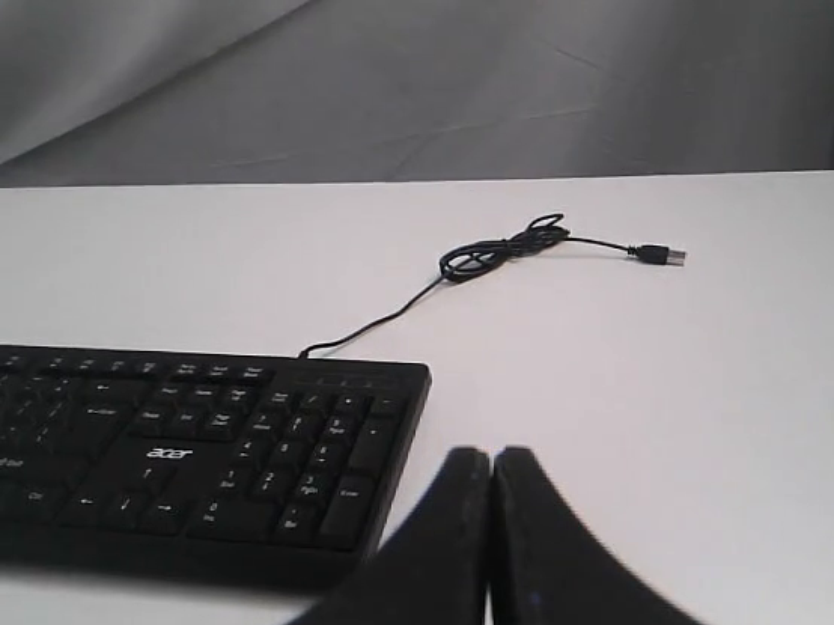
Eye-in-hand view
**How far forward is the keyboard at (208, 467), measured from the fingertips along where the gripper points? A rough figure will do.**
Approximately 0.18 meters.

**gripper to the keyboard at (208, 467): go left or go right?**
Left.

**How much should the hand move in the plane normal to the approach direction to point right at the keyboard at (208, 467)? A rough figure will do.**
Left 0.12 meters / down 0.09 meters.

